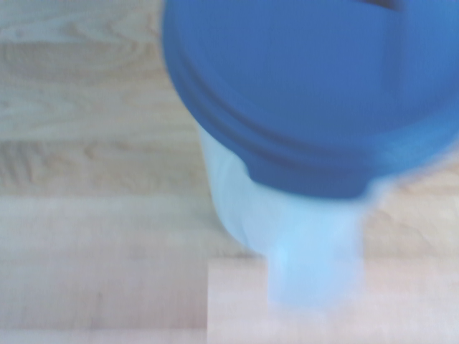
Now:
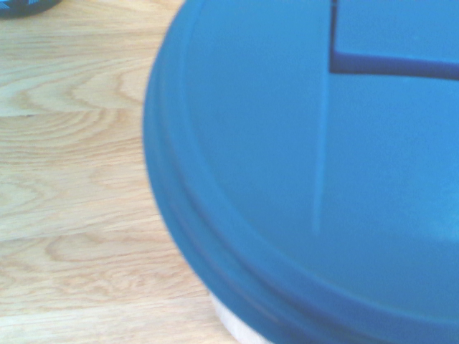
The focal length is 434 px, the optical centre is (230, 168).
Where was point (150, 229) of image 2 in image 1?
[167, 143]
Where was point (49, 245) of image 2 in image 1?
[87, 147]
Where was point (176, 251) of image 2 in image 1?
[187, 162]
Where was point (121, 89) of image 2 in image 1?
[150, 26]
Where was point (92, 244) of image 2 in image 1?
[121, 150]
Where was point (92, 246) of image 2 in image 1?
[121, 151]
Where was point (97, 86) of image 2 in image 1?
[132, 23]
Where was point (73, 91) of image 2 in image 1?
[112, 25]
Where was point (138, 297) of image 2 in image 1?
[155, 193]
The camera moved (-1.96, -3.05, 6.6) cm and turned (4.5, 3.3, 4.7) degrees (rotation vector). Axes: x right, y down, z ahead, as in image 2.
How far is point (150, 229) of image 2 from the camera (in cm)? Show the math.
Match in image 1: (167, 143)
Lens distortion: small
With the camera's turn undone = (167, 143) rotated by (-4.5, -3.3, -4.7) degrees = (141, 183)
Shift in y = 183 - 229 = -46 px
Pixels from centre = 183 - 168 = 15 px
Depth = (focal length * move down - pixels from centre * move ahead) / shift = (434 * (-3.05) - 15 * 6.6) / (-46) = (-1323.7 - 99) / (-46) = -1422.7 / (-46) = 30.9 cm
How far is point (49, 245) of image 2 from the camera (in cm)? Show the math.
Match in image 1: (87, 147)
Lens distortion: small
With the camera's turn undone = (87, 147) rotated by (-4.5, -3.3, -4.7) degrees = (59, 194)
Shift in y = 194 - 245 = -51 px
Pixels from centre = 194 - 168 = 26 px
Depth = (focal length * move down - pixels from centre * move ahead) / shift = (434 * (-3.05) - 26 * 6.6) / (-51) = (-1323.7 - 171.6) / (-51) = -1495.3 / (-51) = 29.3 cm
